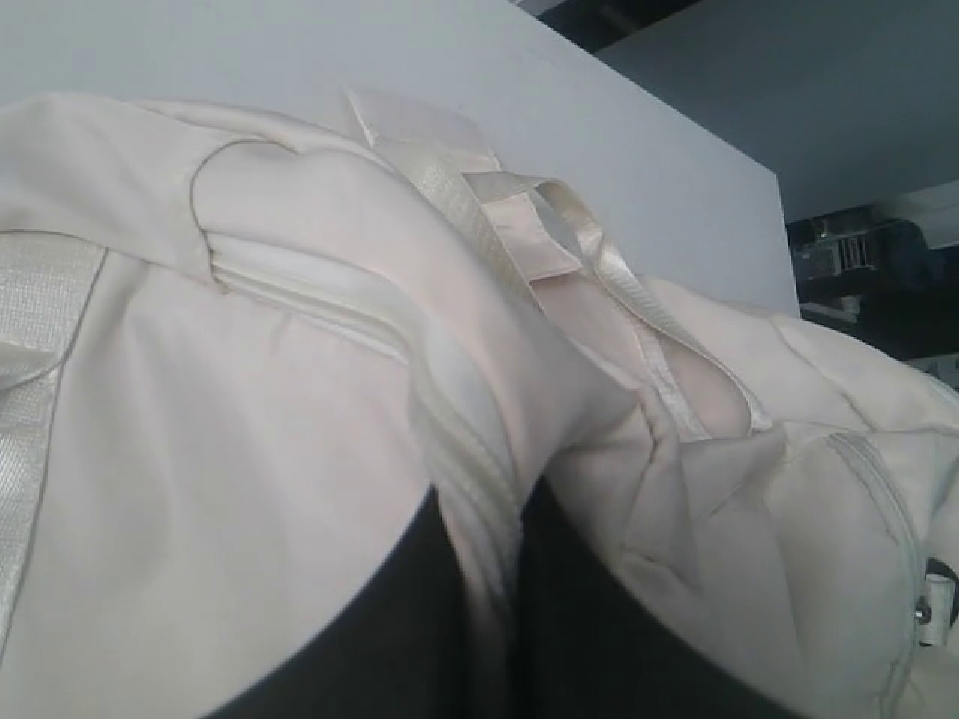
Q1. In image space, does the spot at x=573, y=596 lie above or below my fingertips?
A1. below

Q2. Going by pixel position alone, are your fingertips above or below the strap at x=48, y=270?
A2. below

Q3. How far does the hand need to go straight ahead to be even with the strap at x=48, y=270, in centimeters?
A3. ~9.9cm

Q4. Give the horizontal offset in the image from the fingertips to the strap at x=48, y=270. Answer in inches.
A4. left 4.8in

